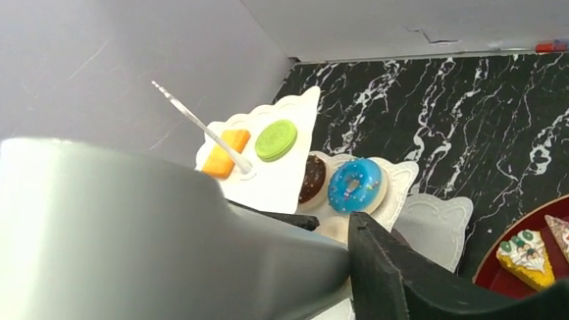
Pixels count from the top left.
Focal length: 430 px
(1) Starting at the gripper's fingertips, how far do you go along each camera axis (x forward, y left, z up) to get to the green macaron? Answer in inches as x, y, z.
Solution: (9.6, 0.5, 1.8)
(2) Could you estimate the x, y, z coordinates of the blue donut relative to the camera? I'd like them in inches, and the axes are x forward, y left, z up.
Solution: (17.6, -2.4, -0.5)
